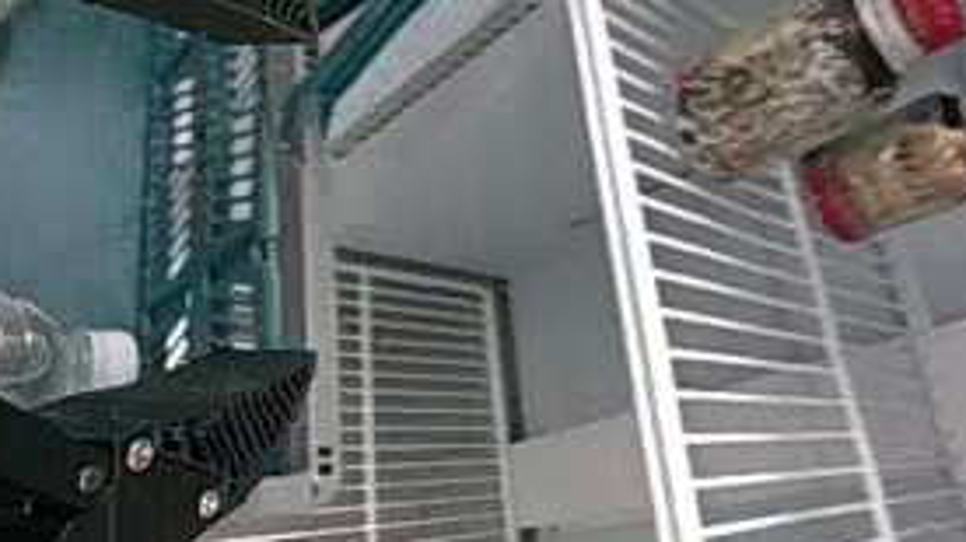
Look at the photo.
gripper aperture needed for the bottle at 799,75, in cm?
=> About 5.7 centimeters
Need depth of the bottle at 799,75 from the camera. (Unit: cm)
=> About 33.1 centimeters
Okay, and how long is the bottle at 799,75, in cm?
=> About 12.9 centimeters
